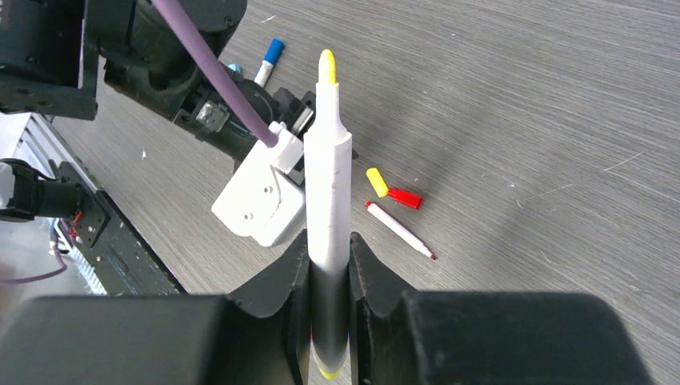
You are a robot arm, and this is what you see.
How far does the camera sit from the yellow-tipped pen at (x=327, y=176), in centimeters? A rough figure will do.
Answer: about 9 centimeters
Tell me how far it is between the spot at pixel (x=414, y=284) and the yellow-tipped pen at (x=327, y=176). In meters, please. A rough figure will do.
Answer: about 0.27 meters
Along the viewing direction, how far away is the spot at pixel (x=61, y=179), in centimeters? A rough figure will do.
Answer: about 63 centimeters
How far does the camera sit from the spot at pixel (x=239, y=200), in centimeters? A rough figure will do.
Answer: about 20 centimeters
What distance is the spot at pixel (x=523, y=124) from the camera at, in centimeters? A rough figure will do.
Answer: about 31 centimeters
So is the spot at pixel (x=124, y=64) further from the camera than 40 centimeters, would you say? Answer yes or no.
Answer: no
